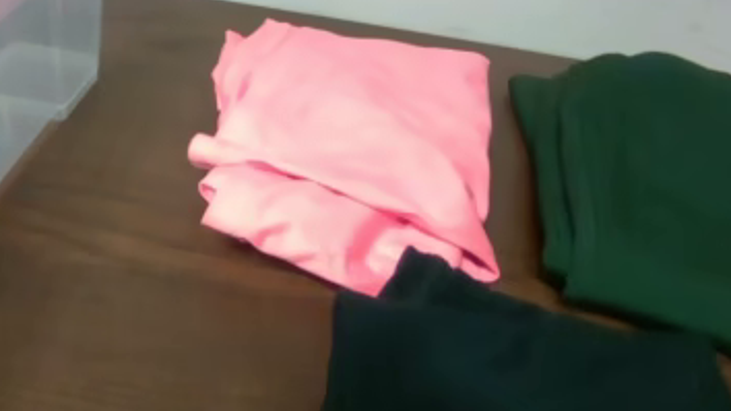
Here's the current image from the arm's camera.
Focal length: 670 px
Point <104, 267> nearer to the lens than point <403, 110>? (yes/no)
Yes
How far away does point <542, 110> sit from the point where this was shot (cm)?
46.4 cm
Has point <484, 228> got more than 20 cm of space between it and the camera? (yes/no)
Yes
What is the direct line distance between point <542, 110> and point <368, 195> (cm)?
17.3 cm
